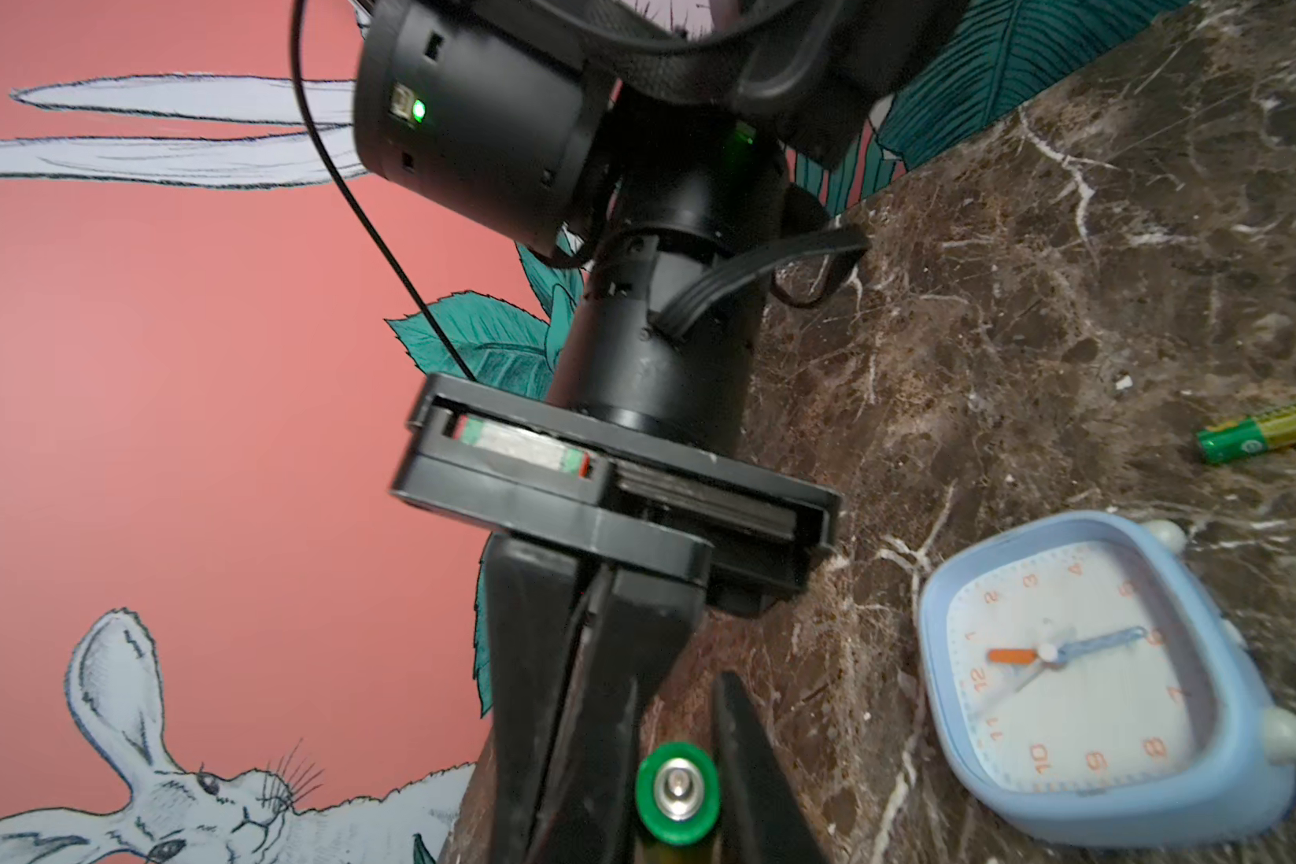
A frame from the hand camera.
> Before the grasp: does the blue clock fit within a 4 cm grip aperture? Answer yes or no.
No.
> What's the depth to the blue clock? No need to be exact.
18 cm.
